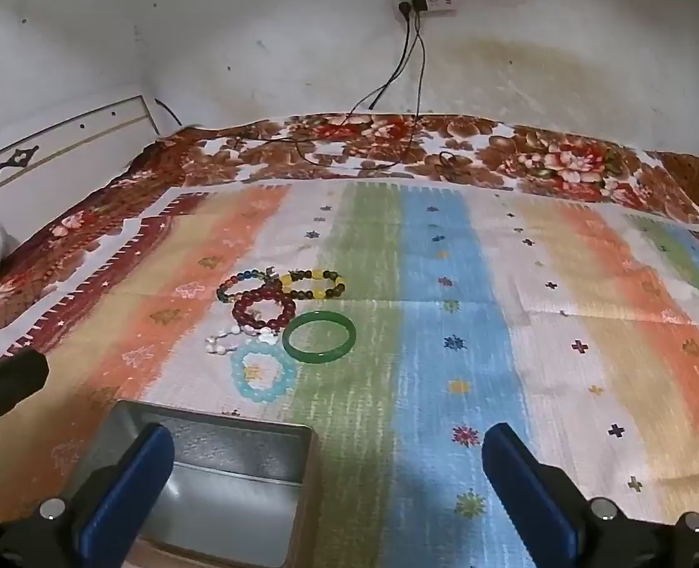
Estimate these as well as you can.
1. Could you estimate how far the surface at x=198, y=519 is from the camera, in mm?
210 millimeters.
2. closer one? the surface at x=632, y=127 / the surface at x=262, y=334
The surface at x=262, y=334.
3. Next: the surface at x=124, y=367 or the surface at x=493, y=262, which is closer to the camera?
The surface at x=124, y=367.
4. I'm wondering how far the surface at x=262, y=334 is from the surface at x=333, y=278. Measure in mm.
129 millimeters.
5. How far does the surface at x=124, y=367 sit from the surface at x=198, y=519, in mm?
198 millimeters.
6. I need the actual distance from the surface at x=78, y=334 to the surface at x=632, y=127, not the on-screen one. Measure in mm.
1477 millimeters.
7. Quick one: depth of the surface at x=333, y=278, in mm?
478 millimeters.
